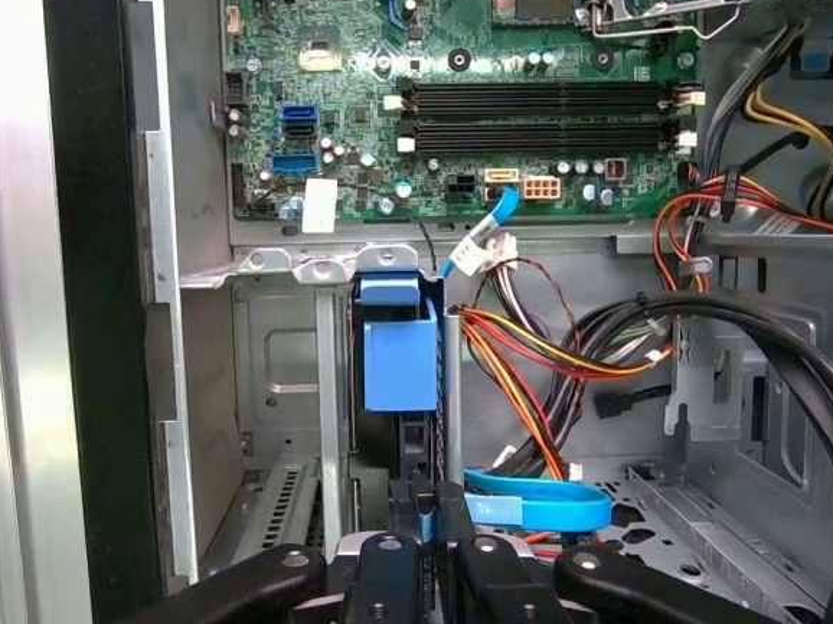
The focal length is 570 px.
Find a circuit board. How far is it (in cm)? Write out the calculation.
Position in the image: (461, 26)
Opposite edges: (225, 76), (695, 76)
Apparent size = 695 − 225 = 470 px
True size ≈ 24.2 cm
Depth = focal length × true size ÷ apparent size = 570 × 24.2 ÷ 470 = 29.3 cm
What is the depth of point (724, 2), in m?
0.269
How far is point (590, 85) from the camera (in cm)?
29.0
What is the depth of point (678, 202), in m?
0.283
